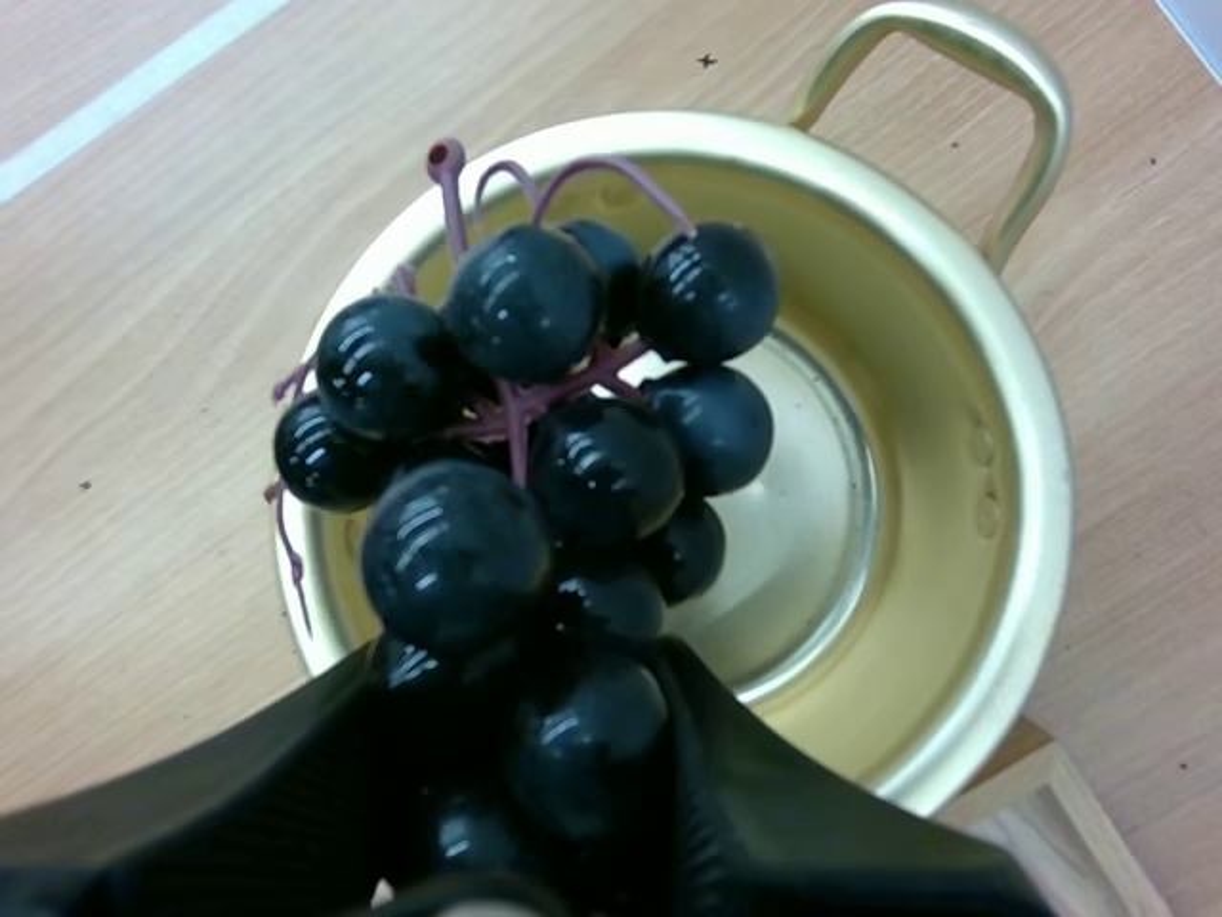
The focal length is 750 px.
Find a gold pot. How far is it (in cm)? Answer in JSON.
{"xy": [884, 602], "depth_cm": 19.7}
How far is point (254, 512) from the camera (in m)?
0.236
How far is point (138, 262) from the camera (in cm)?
24.6
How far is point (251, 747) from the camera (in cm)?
7.8
